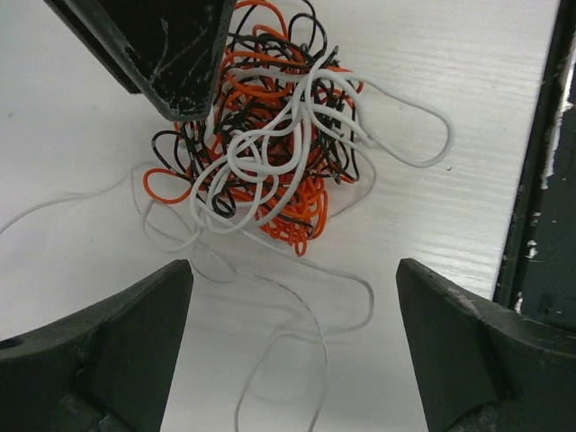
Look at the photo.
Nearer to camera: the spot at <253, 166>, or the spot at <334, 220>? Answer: spot at <253, 166>
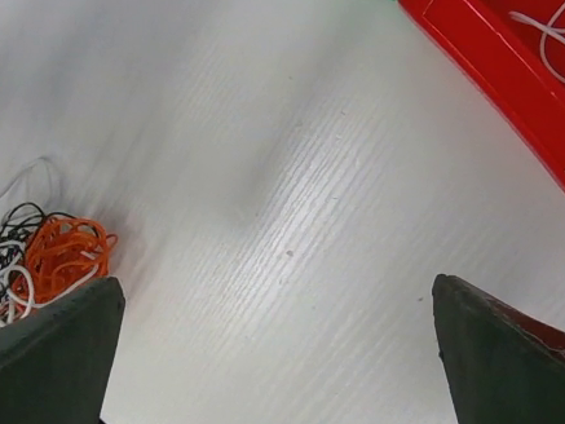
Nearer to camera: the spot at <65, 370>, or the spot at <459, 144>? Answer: spot at <65, 370>
